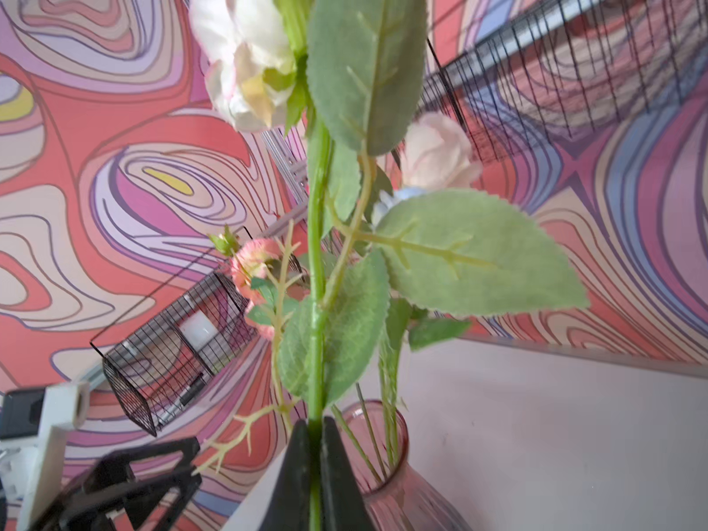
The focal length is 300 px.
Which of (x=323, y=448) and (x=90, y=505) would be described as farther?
(x=90, y=505)

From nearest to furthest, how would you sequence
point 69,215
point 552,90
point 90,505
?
point 90,505
point 552,90
point 69,215

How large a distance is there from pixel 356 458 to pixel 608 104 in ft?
1.534

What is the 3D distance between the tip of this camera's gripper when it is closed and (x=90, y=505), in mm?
194

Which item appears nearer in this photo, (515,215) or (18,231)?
(515,215)

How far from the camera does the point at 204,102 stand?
630 millimetres

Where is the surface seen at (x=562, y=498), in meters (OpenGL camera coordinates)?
(0.241, -0.257, -0.391)

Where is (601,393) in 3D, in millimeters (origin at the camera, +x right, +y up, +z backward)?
(339, -167, -472)

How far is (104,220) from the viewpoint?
0.501 m

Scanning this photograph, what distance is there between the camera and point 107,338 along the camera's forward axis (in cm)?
49.8

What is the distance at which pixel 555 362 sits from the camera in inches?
21.31

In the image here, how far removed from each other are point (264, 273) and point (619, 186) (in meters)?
0.447

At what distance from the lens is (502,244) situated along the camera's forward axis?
84mm

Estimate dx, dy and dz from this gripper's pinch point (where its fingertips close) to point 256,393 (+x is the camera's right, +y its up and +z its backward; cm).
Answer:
(-21.9, -23.5, -58.7)

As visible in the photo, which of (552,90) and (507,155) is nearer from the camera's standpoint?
(552,90)

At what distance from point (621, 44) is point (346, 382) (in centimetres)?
44.9

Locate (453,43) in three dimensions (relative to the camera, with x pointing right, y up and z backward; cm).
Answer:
(13.1, 28.3, -42.7)

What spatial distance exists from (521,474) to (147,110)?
0.859m

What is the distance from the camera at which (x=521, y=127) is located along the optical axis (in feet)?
1.442

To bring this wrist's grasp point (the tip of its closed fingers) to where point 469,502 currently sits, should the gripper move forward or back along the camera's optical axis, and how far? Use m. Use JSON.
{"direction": "forward", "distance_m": 0.330}

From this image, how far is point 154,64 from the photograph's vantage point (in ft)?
1.862

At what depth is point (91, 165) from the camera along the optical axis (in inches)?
19.31

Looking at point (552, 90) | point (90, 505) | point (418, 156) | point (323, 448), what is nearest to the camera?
point (323, 448)

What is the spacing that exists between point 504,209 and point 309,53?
0.062 m

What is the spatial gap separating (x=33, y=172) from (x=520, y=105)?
77.1 cm

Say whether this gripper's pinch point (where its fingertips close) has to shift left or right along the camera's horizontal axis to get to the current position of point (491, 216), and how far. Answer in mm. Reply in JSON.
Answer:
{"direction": "right", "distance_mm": 51}

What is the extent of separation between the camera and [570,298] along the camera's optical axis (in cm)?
8.1
